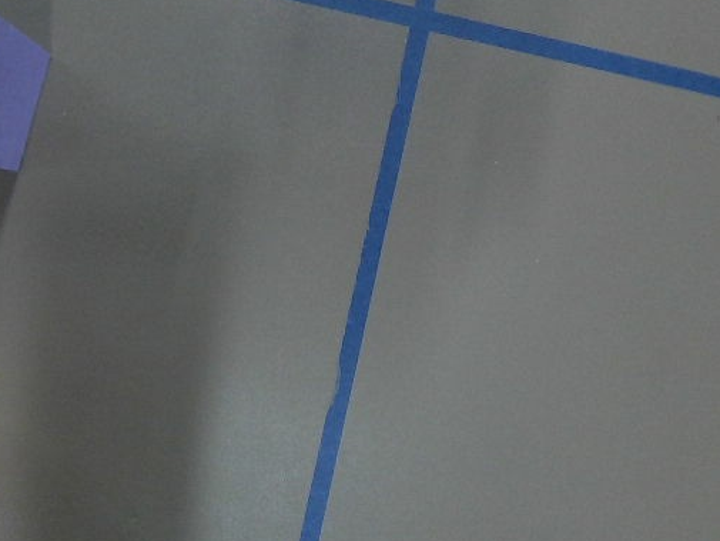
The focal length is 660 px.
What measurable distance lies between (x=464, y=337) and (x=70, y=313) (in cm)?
20.2

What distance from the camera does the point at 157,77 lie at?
32.4 cm

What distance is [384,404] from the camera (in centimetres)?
34.5

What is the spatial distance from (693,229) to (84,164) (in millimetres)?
318

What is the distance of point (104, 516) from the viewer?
333mm

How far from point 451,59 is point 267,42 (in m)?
0.09

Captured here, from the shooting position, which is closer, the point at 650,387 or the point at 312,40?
the point at 312,40

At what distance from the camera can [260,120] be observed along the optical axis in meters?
0.33

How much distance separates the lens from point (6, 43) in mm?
273

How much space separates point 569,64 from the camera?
1.133 feet

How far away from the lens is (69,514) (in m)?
0.33

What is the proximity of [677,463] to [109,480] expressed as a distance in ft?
0.99

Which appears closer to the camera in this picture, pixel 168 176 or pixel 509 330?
pixel 168 176

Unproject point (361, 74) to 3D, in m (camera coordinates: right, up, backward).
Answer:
(0.001, 0.100, -0.334)

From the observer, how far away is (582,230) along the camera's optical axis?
351 millimetres

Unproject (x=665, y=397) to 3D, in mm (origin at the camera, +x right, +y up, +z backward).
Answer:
(162, -68, -361)

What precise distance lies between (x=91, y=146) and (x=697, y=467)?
36.0 centimetres

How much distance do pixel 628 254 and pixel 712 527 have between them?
156 millimetres

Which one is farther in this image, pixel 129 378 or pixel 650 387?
pixel 650 387

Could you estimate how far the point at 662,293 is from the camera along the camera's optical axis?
1.173 ft

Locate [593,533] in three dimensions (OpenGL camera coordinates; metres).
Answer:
(0.125, -0.140, -0.361)
